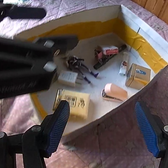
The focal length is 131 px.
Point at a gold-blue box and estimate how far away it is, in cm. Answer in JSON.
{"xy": [137, 76], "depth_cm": 30.4}
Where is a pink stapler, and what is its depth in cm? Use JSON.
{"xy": [114, 92], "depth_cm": 28.1}
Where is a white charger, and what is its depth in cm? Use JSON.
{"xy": [68, 77], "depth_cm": 30.0}
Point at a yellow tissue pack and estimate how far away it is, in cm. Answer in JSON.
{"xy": [73, 102], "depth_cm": 26.4}
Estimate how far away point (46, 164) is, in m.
0.20
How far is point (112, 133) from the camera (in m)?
0.26
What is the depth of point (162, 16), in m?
0.57
